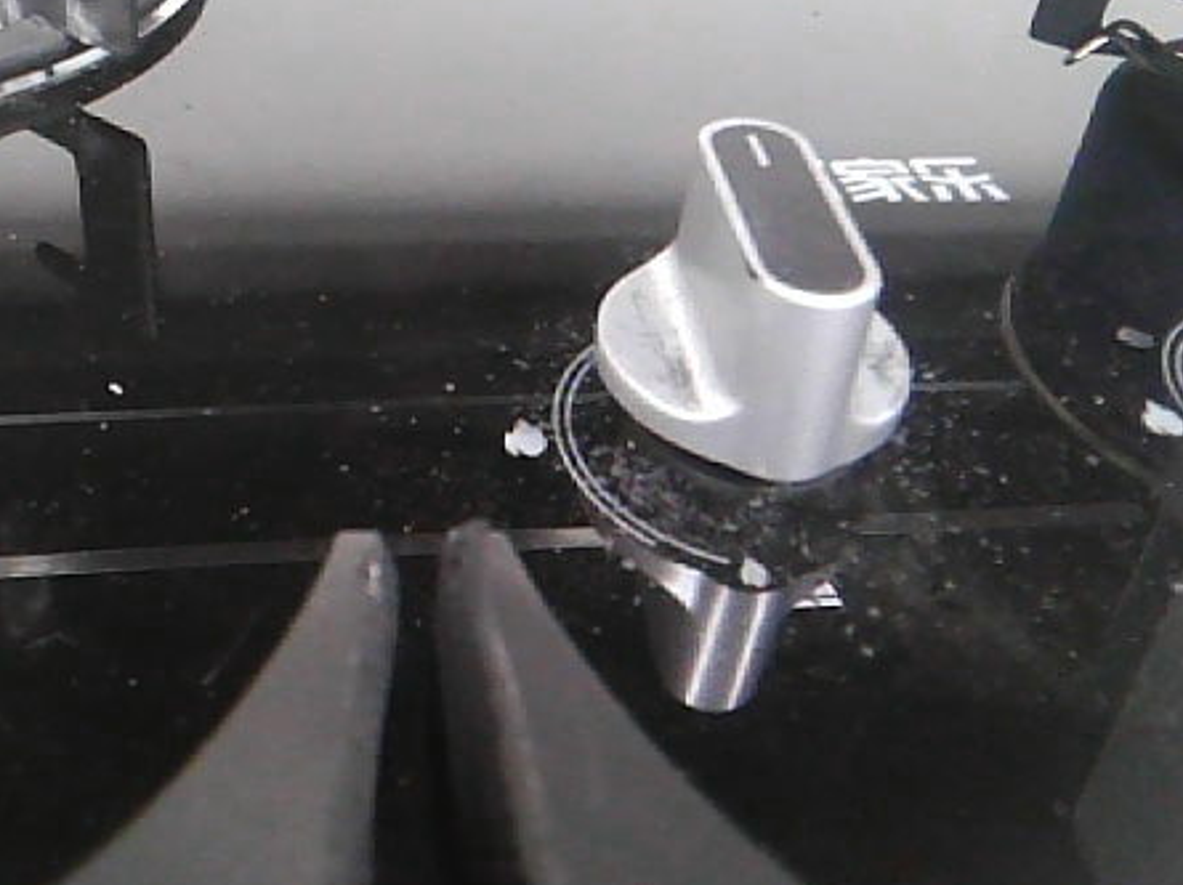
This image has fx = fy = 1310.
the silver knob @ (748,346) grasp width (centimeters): 3.9
